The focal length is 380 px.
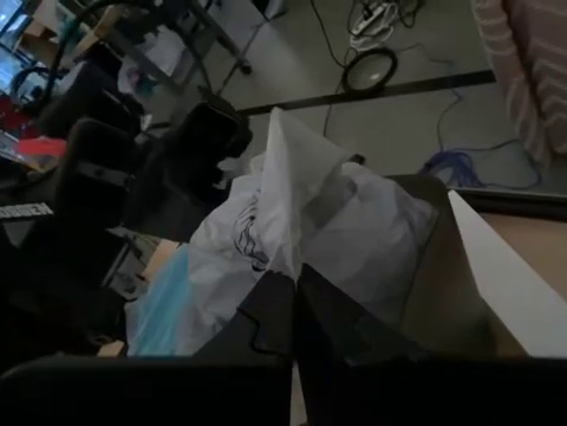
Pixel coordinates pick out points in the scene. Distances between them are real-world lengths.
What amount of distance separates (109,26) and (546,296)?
97.29 inches

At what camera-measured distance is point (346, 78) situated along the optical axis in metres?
2.07

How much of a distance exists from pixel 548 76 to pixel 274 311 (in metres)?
1.14

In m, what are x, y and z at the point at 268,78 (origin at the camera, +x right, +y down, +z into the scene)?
(-0.106, -0.919, 2.626)

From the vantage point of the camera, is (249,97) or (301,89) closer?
(301,89)

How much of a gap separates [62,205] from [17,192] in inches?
8.31

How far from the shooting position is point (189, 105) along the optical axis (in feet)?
0.97

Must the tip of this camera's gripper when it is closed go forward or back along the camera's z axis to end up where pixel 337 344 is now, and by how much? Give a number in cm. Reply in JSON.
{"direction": "back", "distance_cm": 4.6}

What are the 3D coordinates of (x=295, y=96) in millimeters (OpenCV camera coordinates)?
(69, -693, 2297)

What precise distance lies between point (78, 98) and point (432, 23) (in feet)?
6.55

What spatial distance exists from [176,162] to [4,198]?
0.849ft

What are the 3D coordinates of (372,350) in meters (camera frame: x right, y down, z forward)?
(0.014, 0.022, 0.061)

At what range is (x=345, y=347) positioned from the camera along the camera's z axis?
0.206ft

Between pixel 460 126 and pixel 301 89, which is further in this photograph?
pixel 301 89

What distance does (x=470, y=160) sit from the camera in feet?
4.55

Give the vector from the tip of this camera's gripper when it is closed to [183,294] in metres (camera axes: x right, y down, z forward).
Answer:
(-0.175, 0.122, 0.543)

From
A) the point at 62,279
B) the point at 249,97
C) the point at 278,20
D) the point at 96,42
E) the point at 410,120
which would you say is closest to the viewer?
the point at 62,279

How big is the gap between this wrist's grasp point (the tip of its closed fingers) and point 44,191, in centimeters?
37.3

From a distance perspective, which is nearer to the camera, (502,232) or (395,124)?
(502,232)

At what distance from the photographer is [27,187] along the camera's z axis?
387 mm

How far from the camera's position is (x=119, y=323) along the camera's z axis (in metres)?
0.67

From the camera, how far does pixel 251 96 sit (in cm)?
265.5

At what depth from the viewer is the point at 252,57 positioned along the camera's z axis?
117.19 inches

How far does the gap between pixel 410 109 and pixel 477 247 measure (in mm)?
1403

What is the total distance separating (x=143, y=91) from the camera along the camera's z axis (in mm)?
3012

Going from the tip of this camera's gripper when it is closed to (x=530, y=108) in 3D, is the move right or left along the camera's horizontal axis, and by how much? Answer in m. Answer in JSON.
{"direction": "right", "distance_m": 0.657}

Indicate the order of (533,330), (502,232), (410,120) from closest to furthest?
(533,330)
(502,232)
(410,120)
